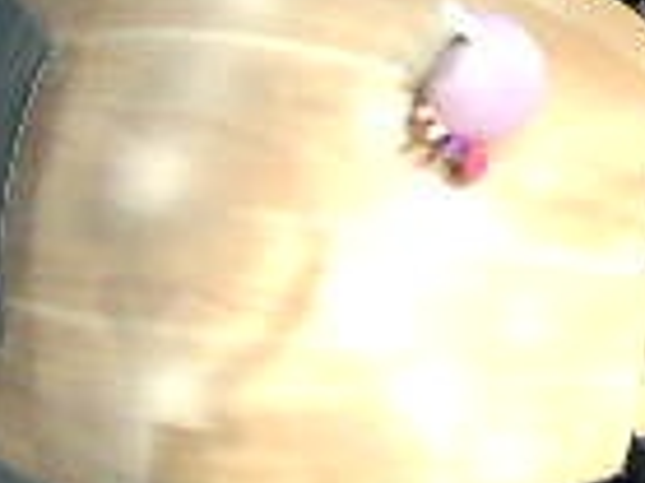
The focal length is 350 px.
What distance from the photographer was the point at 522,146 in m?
0.333

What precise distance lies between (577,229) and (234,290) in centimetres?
37.2

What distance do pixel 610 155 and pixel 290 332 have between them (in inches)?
16.76

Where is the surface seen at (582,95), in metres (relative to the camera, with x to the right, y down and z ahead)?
(0.295, -0.197, 0.332)

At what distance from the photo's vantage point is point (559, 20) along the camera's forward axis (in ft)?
1.099

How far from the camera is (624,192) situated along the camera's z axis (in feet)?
1.068

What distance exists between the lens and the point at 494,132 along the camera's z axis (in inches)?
10.89

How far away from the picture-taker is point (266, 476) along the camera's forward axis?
0.334 meters

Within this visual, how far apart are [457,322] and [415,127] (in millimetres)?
201

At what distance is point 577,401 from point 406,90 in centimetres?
42.0

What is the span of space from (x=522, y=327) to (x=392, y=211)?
0.621 ft

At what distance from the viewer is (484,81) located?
25.2cm

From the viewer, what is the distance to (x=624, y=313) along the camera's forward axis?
32.2 cm

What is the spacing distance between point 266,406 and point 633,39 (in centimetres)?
67.0

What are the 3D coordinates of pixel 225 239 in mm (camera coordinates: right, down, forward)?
(-89, -3, 341)

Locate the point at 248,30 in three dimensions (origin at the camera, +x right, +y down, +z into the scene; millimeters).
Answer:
(-93, -202, 346)

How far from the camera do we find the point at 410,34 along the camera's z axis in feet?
1.115

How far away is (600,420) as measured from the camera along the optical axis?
319 millimetres
